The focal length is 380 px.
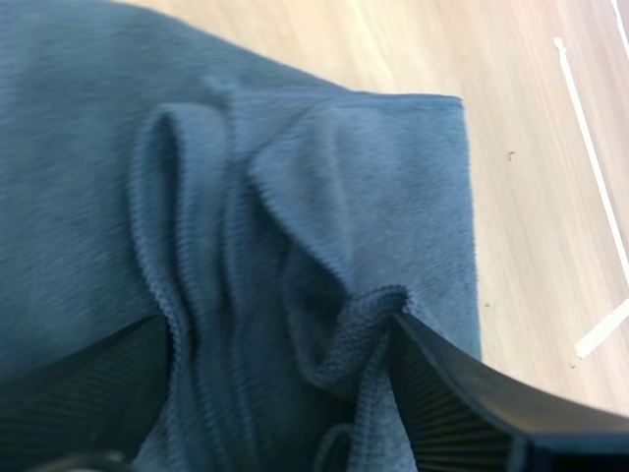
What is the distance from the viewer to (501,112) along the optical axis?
26.5 centimetres

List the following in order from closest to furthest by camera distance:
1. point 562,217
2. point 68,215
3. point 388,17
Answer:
point 68,215 → point 388,17 → point 562,217

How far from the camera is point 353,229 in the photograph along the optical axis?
14.6 cm

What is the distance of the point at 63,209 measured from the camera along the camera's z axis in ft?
0.360

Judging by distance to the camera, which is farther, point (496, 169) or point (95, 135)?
point (496, 169)

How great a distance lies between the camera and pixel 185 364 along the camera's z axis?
0.120m

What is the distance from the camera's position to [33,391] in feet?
0.228

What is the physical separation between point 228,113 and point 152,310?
2.72 inches

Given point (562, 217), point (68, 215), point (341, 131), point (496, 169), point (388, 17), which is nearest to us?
point (68, 215)

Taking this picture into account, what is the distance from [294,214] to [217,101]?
47mm

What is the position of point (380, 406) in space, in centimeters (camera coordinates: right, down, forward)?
(1.9, 5.5, 12.1)

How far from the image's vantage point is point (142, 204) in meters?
0.116

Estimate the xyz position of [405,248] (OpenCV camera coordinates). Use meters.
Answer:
(0.035, 0.006, 0.159)

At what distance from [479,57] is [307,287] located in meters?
0.220

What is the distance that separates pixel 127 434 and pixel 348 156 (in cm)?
11.3

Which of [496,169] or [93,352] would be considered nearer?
[93,352]

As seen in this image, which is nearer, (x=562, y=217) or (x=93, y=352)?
(x=93, y=352)

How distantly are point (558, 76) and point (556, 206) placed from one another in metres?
0.120

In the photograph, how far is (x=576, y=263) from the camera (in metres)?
0.292

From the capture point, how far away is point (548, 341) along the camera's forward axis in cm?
25.6

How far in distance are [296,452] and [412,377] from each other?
0.173 ft

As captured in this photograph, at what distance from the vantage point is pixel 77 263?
0.110 meters

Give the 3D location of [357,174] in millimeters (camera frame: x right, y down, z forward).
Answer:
(14, -23, 150)
